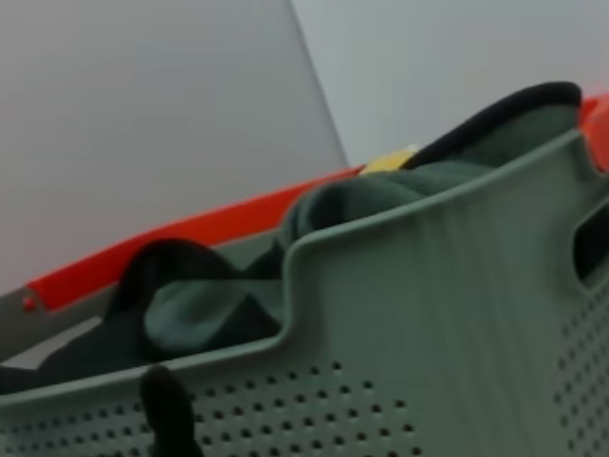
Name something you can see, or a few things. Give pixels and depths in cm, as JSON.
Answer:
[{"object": "box", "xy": [492, 371], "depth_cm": 39.8}]

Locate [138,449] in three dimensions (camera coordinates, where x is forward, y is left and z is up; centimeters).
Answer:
(46.4, 7.2, -9.7)

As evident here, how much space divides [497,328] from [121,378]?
6.51 inches

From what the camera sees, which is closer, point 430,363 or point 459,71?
point 430,363

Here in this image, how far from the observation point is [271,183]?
0.858 metres

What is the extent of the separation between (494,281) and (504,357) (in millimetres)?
31

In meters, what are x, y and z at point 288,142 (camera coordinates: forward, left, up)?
(0.867, 0.013, 0.072)

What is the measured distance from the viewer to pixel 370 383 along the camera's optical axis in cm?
40.5

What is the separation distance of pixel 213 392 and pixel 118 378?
0.046 m

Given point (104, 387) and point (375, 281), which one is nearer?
point (375, 281)

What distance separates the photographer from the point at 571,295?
0.428 metres

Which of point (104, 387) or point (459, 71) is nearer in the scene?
point (104, 387)

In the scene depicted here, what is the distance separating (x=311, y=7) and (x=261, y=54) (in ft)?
0.184

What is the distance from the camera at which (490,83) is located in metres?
0.661

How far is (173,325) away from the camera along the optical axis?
0.470 metres

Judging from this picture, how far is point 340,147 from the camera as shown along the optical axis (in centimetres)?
88.2

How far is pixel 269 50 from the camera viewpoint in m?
0.859

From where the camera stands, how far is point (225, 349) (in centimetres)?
42.7
